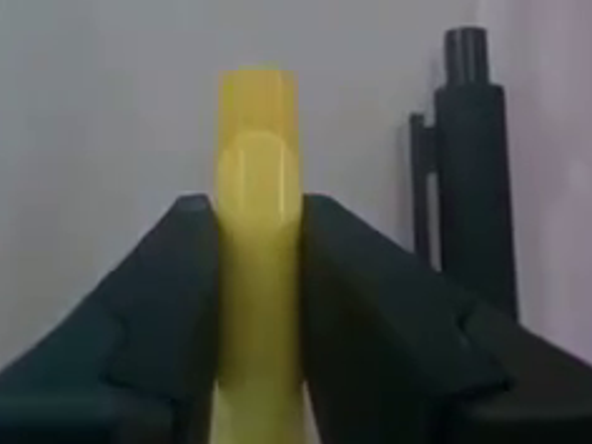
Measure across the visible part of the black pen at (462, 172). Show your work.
Physical size ≈ 1.4 cm
Opposite edges: (412, 176), (507, 170)
Size in the image = sqrt((507 - 412)^2 + (176 - 170)^2) = 95 px
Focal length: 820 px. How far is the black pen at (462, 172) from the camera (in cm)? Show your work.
Depth = focal length * physical size / size in the image = 820 * 1.4 / 95 = 12.1 cm
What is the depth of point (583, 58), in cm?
13.6
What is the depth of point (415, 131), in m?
0.132
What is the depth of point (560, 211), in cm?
12.9
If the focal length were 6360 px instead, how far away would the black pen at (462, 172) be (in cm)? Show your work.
Depth = focal length * physical size / size in the image = 6360 * 1.4 / 95 = 93.7 cm
